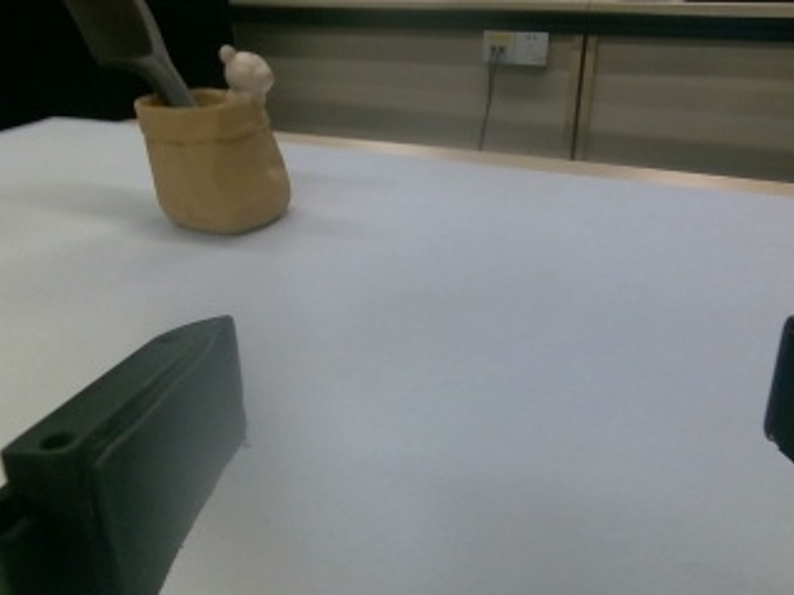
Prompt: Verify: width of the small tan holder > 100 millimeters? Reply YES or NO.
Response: NO

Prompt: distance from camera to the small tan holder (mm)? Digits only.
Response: 319

